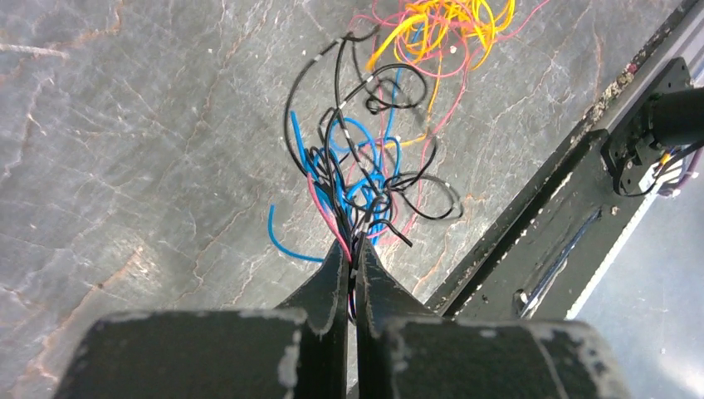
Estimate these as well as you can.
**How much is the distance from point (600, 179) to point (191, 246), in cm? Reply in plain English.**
About 42.5 cm, straight-line.

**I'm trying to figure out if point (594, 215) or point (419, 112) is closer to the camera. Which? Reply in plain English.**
Point (419, 112) is the nearer one.

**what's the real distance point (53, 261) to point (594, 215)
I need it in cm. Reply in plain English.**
Estimated: 48.0 cm.

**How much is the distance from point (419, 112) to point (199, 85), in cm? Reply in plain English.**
roughly 16.9 cm

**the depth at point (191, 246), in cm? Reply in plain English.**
Depth: 22.8 cm.

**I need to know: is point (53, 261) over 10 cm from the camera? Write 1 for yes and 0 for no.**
1

